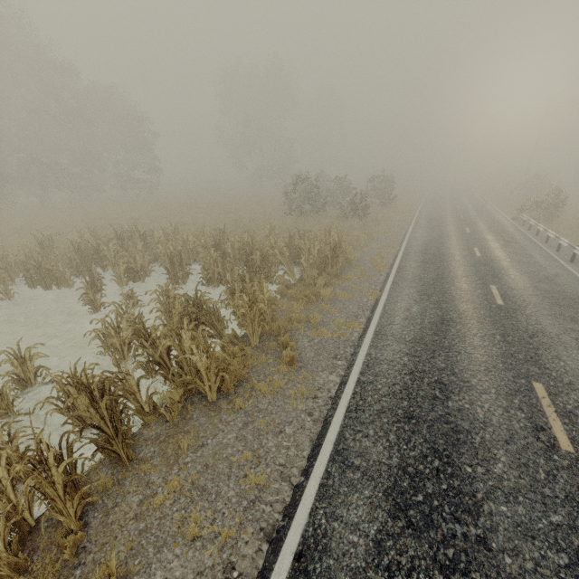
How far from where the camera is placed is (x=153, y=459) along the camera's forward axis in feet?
16.1

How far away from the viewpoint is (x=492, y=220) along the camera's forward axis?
23.6 meters

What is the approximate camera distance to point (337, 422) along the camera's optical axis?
17.8ft

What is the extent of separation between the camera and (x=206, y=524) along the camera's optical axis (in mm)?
4031

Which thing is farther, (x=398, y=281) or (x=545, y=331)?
(x=398, y=281)

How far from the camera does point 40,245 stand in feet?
42.9

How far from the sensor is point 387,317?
9.03 metres

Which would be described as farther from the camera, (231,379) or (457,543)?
(231,379)

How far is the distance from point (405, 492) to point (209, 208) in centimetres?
2914

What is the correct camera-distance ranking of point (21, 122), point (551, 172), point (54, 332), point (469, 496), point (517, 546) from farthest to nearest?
point (551, 172), point (21, 122), point (54, 332), point (469, 496), point (517, 546)

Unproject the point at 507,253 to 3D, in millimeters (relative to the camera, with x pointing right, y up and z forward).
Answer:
(11215, 1842, 14922)

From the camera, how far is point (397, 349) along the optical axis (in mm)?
7418

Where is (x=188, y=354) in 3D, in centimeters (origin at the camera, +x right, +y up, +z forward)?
(-208, -134, 598)

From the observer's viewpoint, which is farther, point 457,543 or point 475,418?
point 475,418

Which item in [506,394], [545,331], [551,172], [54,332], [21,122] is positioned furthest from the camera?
[551,172]

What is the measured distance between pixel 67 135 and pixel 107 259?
1014 inches

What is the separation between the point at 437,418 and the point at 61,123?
35.0 meters

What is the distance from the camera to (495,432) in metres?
5.07

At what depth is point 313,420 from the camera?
5.63 meters
